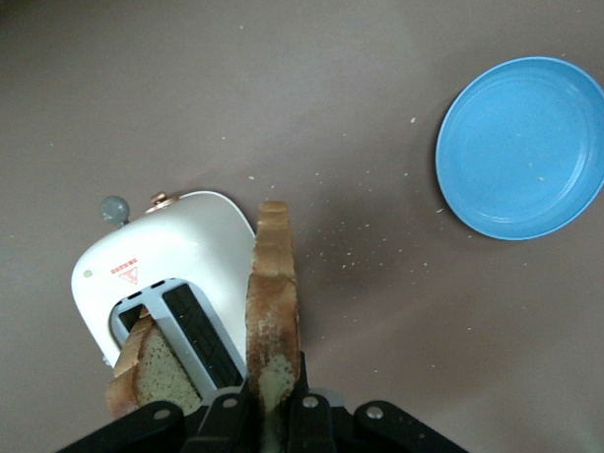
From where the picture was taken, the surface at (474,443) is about 0.524 metres away.
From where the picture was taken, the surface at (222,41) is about 0.419 metres away.
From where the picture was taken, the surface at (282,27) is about 0.415 metres away.
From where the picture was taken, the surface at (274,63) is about 0.423 metres away.
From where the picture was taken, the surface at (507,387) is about 0.505 metres away.
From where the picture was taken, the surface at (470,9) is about 0.411 metres away.
